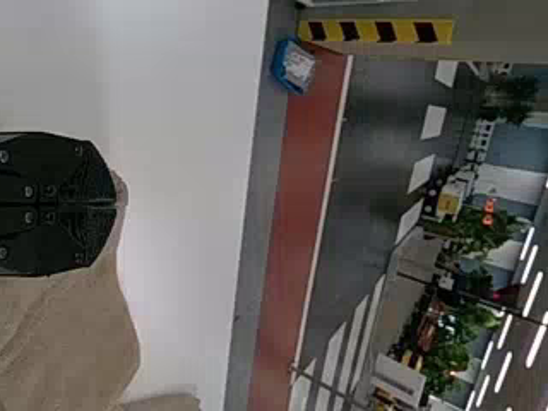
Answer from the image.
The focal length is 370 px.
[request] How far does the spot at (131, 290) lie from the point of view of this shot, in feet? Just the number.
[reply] 1.4
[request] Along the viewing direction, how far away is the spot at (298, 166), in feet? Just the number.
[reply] 8.5
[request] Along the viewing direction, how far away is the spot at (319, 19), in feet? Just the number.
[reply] 6.7
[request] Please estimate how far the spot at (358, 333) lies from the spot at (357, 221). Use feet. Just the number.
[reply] 8.0
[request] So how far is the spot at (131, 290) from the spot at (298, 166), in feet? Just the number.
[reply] 7.3
